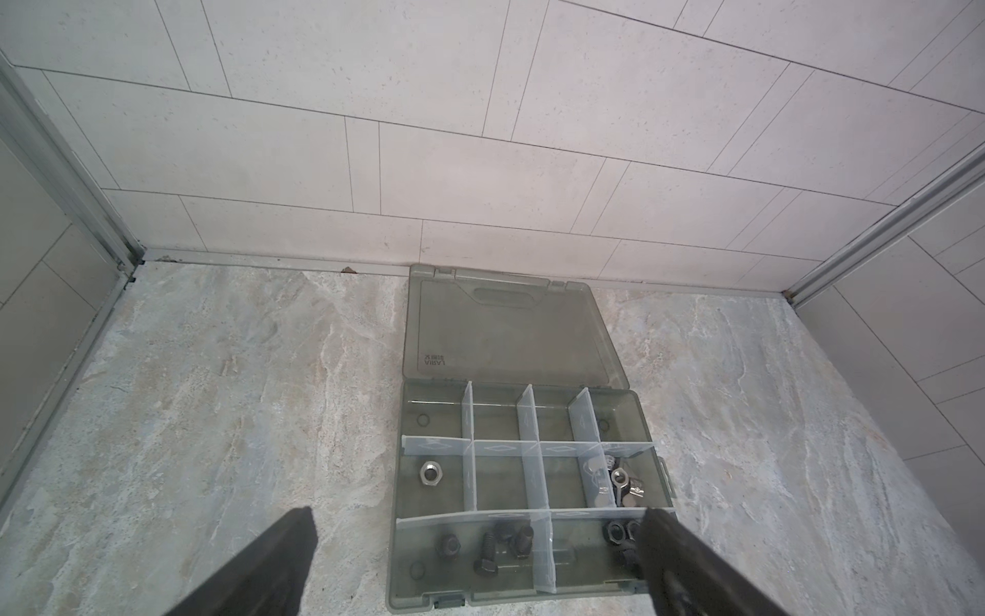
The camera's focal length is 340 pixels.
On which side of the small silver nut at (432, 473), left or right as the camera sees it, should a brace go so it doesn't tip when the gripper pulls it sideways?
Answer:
Right.
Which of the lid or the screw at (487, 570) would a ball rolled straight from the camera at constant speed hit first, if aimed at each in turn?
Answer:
The screw.
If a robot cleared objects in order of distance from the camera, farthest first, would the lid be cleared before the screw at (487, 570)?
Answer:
Yes.
